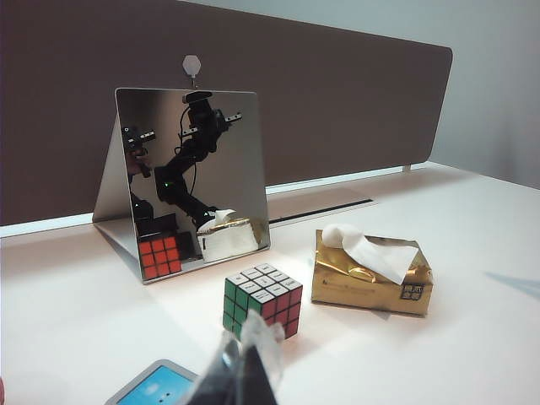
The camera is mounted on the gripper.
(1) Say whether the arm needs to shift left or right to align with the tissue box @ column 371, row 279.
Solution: right
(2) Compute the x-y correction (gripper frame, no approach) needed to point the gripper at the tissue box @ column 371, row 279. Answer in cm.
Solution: right: 11.4 cm and down: 20.7 cm
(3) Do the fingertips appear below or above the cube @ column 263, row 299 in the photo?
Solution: below
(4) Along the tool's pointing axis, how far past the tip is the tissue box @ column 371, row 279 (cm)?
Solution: 27.5 cm
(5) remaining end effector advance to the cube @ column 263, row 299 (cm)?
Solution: 20.2 cm
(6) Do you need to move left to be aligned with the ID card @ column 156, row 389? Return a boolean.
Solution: true
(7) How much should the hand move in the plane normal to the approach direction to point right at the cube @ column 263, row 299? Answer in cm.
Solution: left: 0.5 cm and down: 16.9 cm
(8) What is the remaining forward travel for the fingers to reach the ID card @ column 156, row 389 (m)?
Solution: 0.138 m
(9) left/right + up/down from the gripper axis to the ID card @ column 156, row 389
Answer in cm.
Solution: left: 9.1 cm and down: 20.8 cm
